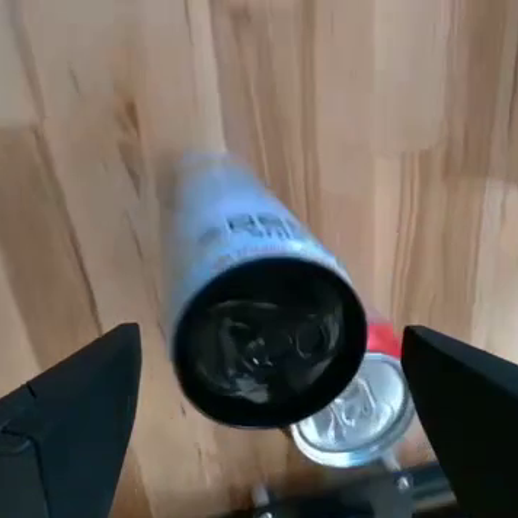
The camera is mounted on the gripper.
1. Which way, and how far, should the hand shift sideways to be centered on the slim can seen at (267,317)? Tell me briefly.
About 0.003 m left.
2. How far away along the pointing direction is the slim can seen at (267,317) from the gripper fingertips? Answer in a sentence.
That'd be 0.018 m.
